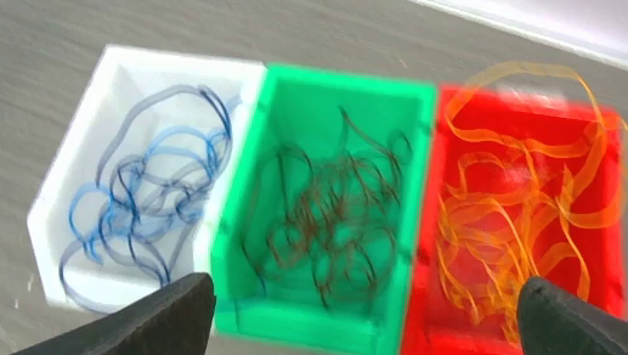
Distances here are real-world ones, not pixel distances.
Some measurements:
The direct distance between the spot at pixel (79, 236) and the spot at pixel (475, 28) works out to 366 mm.
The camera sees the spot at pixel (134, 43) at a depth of 513 mm.
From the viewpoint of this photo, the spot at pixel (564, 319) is 106 mm away.
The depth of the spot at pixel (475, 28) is 474 mm.
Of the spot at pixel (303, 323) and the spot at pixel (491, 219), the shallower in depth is the spot at pixel (303, 323).
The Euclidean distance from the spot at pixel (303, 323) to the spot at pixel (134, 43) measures 325 mm.
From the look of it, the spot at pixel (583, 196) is 326 mm from the camera.
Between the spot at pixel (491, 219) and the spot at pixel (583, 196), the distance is 74 mm.
